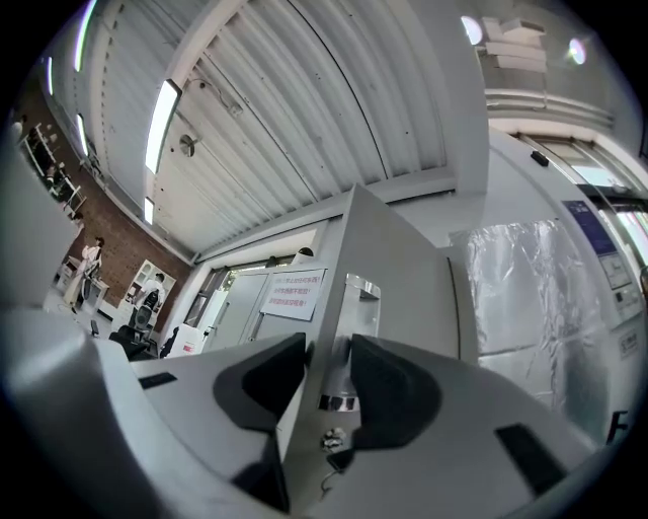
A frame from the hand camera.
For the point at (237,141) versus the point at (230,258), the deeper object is the point at (230,258).
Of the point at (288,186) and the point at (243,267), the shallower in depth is the point at (288,186).
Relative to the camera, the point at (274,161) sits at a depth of 1.2 meters.
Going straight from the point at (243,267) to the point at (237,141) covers 2.1 meters.
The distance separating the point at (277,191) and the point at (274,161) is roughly 0.3 meters.
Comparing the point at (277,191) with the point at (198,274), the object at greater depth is the point at (198,274).
